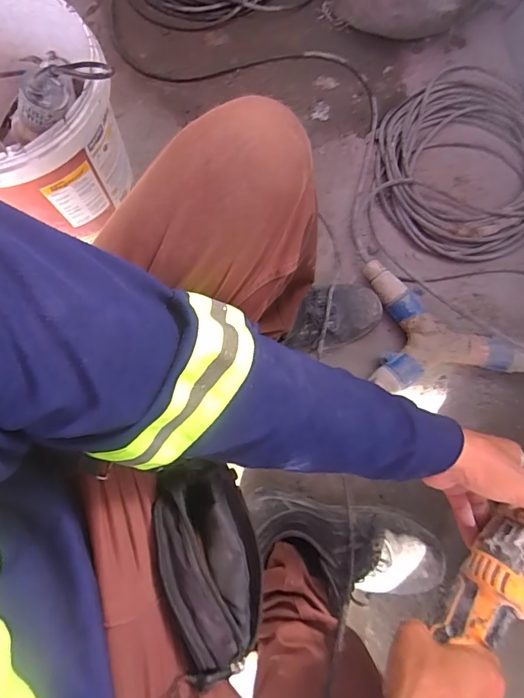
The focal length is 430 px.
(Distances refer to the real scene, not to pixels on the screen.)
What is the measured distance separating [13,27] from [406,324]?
31.11 inches

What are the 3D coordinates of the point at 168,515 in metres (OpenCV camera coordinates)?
(-0.073, 0.124, 0.347)

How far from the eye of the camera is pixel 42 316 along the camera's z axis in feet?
0.62

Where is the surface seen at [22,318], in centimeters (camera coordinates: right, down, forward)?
(-10.6, -1.4, 18.4)

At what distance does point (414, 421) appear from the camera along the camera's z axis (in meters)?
0.39

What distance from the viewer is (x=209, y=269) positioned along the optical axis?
0.29 metres

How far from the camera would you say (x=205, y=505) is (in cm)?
38.5

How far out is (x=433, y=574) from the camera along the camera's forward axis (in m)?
0.66

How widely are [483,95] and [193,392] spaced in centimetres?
96.7

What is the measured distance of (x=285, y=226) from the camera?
0.30 meters

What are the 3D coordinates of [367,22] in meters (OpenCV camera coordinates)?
(0.228, -0.709, 0.854)

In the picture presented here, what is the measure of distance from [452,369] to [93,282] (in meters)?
0.71

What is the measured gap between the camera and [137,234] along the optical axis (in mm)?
285

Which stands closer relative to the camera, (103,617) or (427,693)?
(103,617)

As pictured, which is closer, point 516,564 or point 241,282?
point 241,282

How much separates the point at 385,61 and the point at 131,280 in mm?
929

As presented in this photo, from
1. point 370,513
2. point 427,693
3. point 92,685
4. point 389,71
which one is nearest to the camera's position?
point 92,685

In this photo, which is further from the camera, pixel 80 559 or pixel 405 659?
pixel 405 659

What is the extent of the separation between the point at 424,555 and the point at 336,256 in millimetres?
487

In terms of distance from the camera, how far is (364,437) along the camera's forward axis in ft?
1.19

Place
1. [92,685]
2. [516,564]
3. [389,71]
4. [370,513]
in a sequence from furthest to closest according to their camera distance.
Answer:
[389,71] > [370,513] > [516,564] > [92,685]

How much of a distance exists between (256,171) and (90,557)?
0.952 feet

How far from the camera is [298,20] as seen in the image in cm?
90.9
